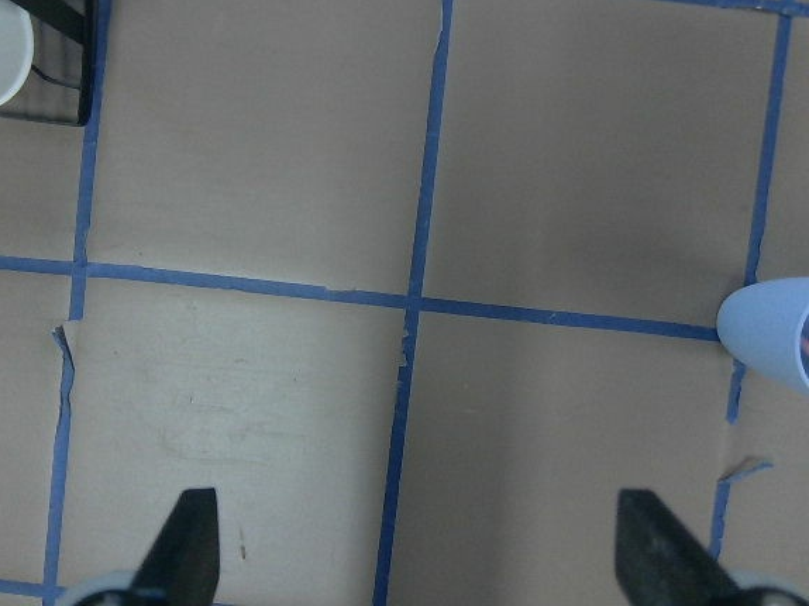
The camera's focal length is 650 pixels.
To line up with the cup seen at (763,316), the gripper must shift right.
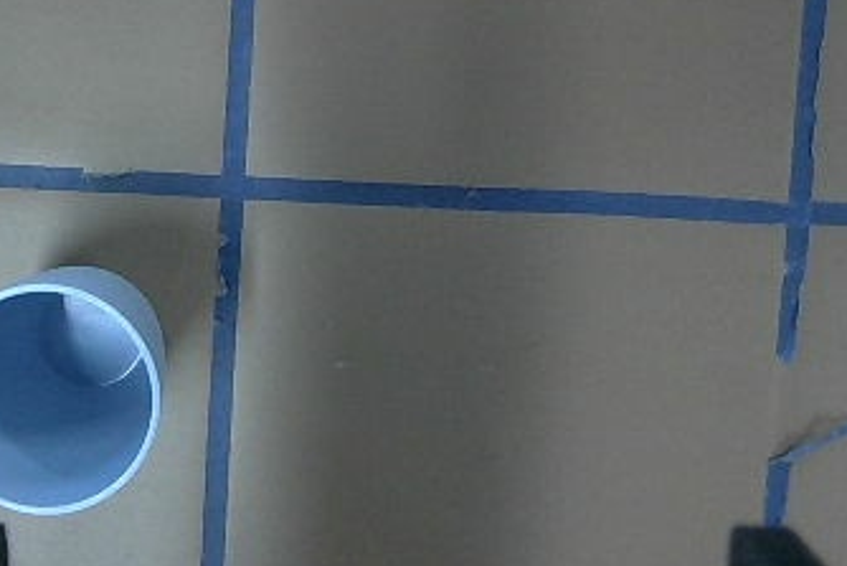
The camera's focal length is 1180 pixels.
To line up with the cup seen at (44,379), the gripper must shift left.
